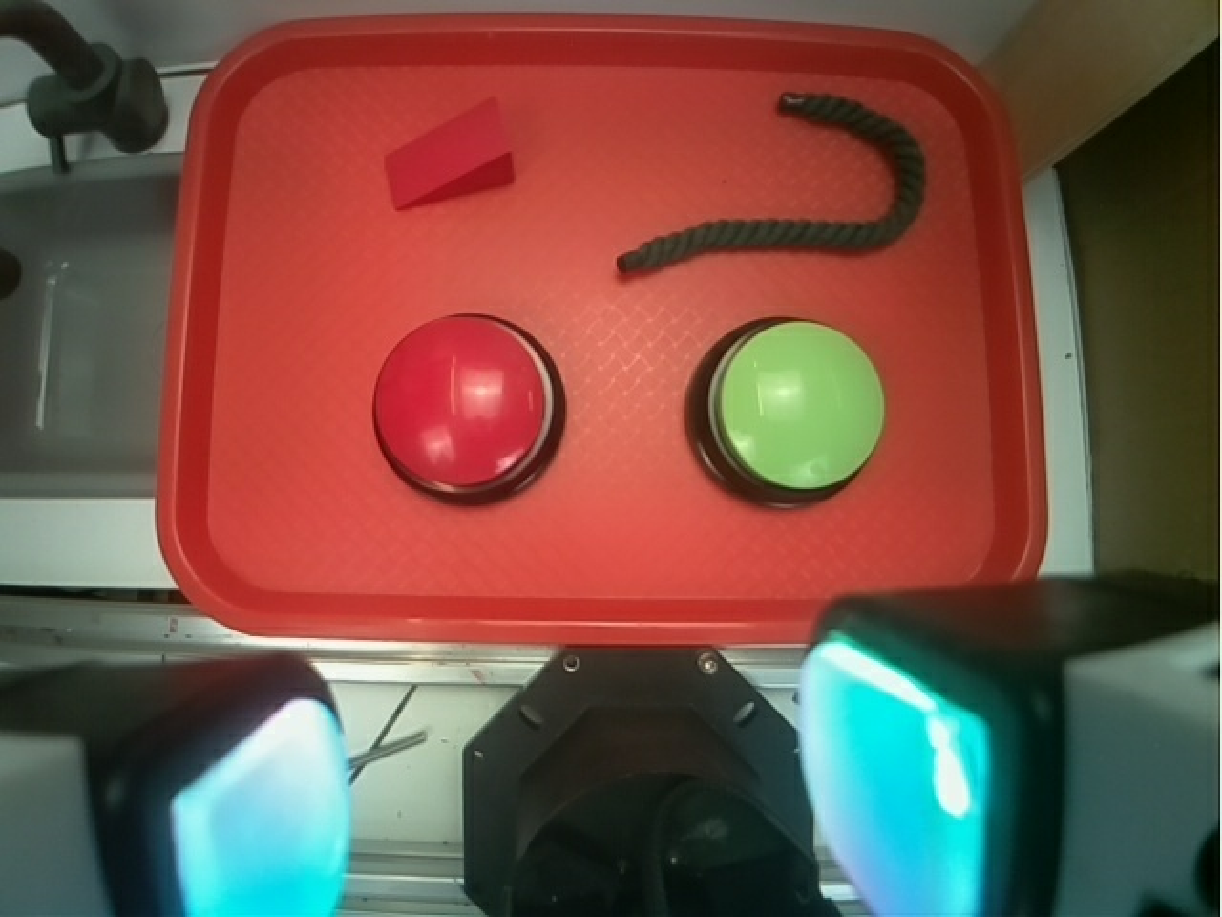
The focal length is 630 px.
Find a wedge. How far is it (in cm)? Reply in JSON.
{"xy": [453, 157], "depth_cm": 29.2}
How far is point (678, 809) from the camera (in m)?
0.210
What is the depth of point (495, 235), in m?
0.305
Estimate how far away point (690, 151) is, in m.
0.309
